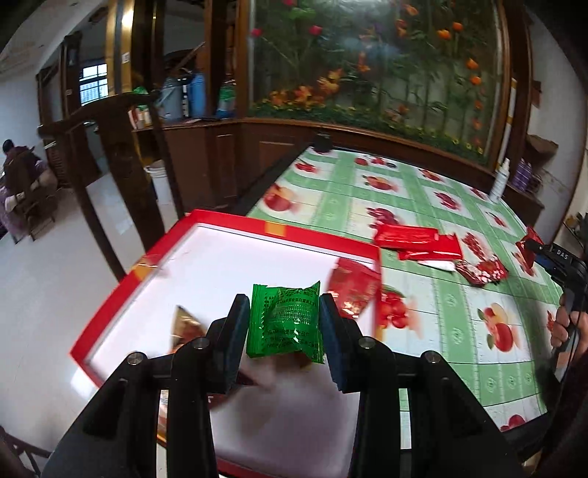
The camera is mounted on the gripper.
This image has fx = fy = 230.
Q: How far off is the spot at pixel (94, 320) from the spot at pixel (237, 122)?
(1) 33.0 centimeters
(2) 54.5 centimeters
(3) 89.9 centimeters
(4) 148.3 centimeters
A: (4)
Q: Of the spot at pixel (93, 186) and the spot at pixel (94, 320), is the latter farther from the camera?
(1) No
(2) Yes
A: (1)
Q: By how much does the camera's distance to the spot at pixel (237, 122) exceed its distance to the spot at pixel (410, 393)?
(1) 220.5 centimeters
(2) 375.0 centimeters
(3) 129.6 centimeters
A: (3)
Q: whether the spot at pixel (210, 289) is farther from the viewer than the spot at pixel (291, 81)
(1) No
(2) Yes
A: (1)
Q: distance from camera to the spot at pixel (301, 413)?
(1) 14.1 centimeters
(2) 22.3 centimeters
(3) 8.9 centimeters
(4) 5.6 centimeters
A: (1)
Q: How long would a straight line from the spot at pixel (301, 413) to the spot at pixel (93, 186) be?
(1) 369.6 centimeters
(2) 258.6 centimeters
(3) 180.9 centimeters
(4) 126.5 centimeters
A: (1)
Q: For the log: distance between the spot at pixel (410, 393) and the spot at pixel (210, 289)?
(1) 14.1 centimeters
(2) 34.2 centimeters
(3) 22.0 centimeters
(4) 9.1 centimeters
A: (3)
